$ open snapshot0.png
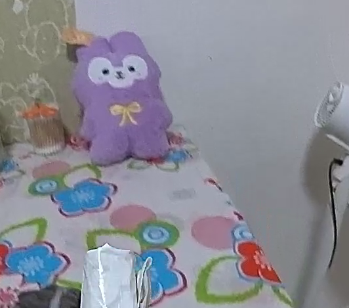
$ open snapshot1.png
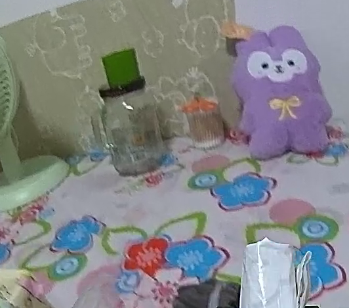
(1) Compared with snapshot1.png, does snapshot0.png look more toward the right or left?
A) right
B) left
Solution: A
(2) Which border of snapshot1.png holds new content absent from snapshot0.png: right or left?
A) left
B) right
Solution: A
